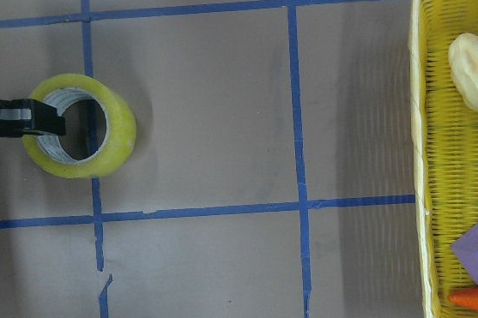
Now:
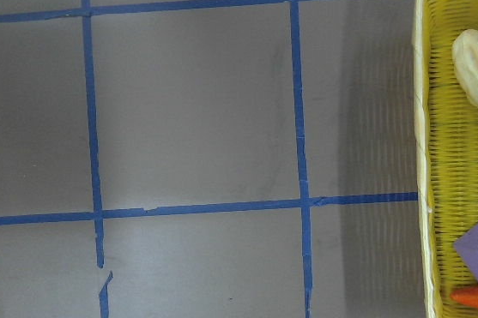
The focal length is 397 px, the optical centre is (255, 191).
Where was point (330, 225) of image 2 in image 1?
[329, 227]
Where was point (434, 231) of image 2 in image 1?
[432, 233]
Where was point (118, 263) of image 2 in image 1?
[118, 266]
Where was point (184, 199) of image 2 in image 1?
[183, 202]
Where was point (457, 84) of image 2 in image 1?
[454, 87]
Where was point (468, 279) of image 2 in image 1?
[466, 280]
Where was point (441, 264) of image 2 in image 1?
[439, 266]
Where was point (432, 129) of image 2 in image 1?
[429, 132]
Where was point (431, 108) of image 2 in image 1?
[428, 111]
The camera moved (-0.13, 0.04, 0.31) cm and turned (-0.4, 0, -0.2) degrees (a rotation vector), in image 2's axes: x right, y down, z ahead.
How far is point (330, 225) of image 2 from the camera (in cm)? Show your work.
Match in image 1: (329, 227)
Lens distortion: small
Corrected for the turn = (329, 227) rotated by (0.4, 0, 0.2) degrees = (329, 224)
Parallax in x = 329 − 330 = -1 px, too small to triangulate
Estimated depth ≈ 46.8 cm
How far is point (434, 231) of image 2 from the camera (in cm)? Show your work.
Match in image 1: (432, 233)
Lens distortion: small
Corrected for the turn = (432, 233) rotated by (0.4, 0, 0.2) degrees = (432, 231)
Parallax in x = 432 − 434 = -2 px, too small to triangulate
Estimated depth ≈ 45.3 cm
